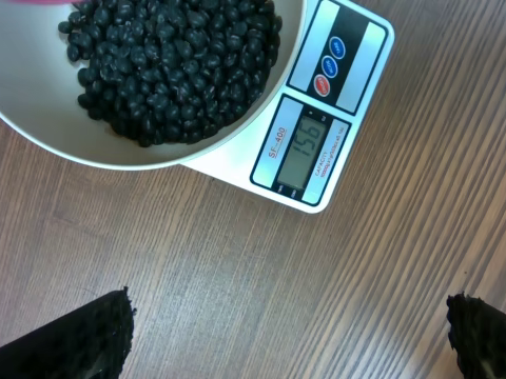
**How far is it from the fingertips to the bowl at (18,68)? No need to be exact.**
197 millimeters

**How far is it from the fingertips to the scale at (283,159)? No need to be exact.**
166 millimeters

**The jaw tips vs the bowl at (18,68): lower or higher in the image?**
lower

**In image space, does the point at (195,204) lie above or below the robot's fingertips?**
above

